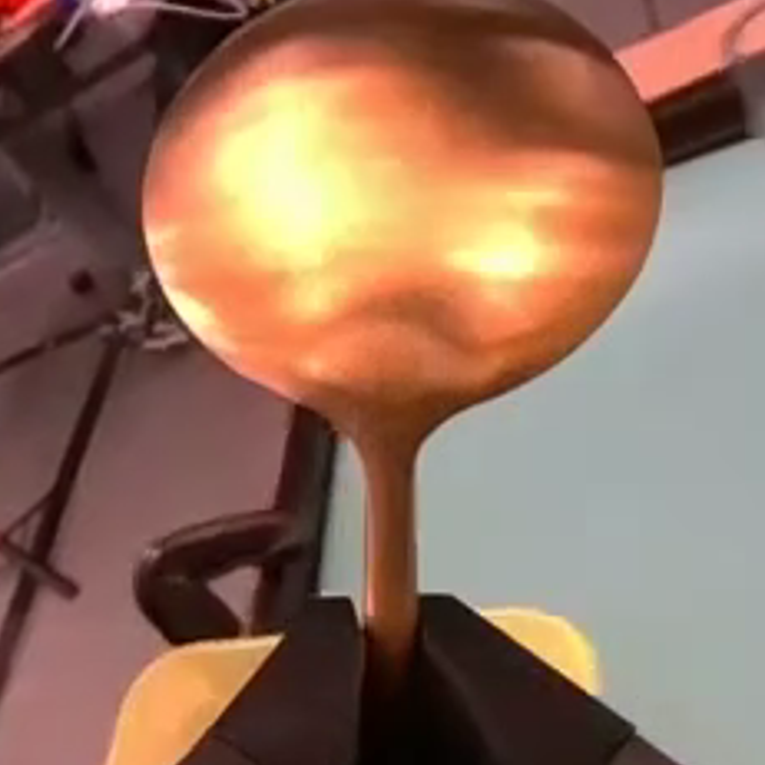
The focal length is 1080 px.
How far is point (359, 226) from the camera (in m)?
0.089
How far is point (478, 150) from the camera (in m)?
0.088
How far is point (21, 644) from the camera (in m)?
2.026
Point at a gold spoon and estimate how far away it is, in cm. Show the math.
Position in the image: (405, 177)
Opposite edges: (147, 192), (508, 387)
Span in pixels = sqrt((508 - 147)^2 + (387 - 192)^2) = 410 px
True span ≈ 3.6 cm
Distance = focal length * true span / span in pixels = 1080 * 3.6 / 410 = 9.5 cm
